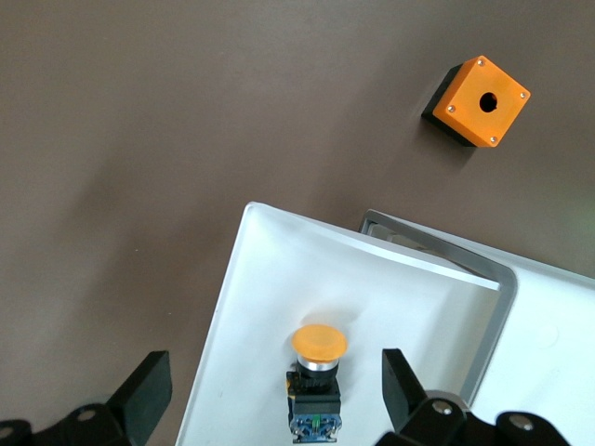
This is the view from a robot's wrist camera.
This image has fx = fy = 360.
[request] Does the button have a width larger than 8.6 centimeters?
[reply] No
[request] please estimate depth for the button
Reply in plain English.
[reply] Depth: 25.0 centimeters.
